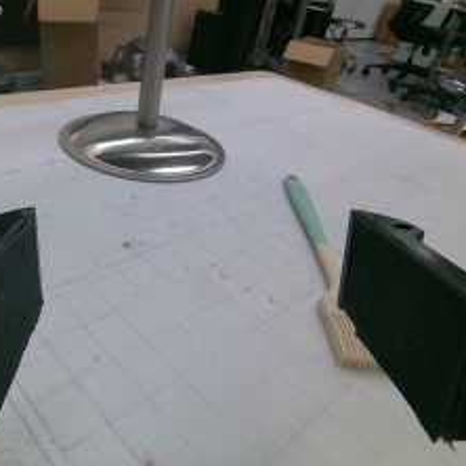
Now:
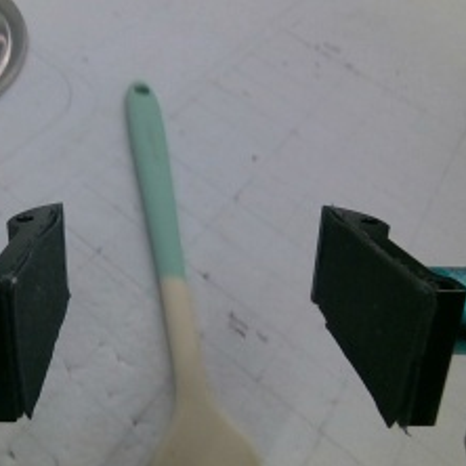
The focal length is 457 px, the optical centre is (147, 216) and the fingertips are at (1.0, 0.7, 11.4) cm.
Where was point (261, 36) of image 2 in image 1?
[362, 168]
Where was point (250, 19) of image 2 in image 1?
[354, 160]
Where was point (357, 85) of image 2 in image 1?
[430, 195]
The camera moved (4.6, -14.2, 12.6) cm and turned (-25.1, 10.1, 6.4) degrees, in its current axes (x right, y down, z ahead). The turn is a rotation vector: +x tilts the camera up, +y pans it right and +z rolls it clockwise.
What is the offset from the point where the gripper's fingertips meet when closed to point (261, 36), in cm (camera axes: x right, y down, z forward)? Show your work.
Match in image 1: (362, 168)
Lens distortion: small
Without the rotation = (362, 168) rotated by (25.1, -10.1, -6.4) degrees = (277, -71)
Shift in y = -71 - 36 = -107 px
Pixels from centre = -71 - 216 = -287 px
Depth = (focal length * move down - pixels from centre * move ahead) / shift = (457 * (-14.2) - (-287) * 12.6) / (-107) = (-6489.4 - (-3616.2)) / (-107) = -2873.2 / (-107) = 26.9 cm
Right of the camera = (x - centre x) * depth / focal length = (261 - 147) * 26.9 / 457 = 6.7 cm
Down from the camera = (y - centre y) * depth / focal length = (36 - 216) * 26.9 / 457 = -10.6 cm
From the fingertips = (right, down, depth) - fingertips = (6.7, -10.6, 26.9) - (1.0, 0.7, 11.4) = (5.7, -11.3, 15.5) cm
Would closing now pinch that exact spot? no
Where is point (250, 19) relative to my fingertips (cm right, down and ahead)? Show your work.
Match in image 1: (354, 160)
Lens distortion: small
Without the rotation = (354, 160) rotated by (25.1, -10.1, -6.4) degrees = (269, -81)
Shift in y = -81 - 19 = -100 px
Pixels from centre = -81 - 216 = -297 px
Depth = (focal length * move down - pixels from centre * move ahead) / shift = (457 * (-14.2) - (-297) * 12.6) / (-100) = (-6489.4 - (-3742.2)) / (-100) = -2747.2 / (-100) = 27.5 cm
Right of the camera = (x - centre x) * depth / focal length = (250 - 147) * 27.5 / 457 = 6.2 cm
Down from the camera = (y - centre y) * depth / focal length = (19 - 216) * 27.5 / 457 = -11.9 cm
From the fingertips = (right, down, depth) - fingertips = (6.2, -11.9, 27.5) - (1.0, 0.7, 11.4) = (5.2, -12.6, 16.1) cm
Would closing now pinch that exact spot? no
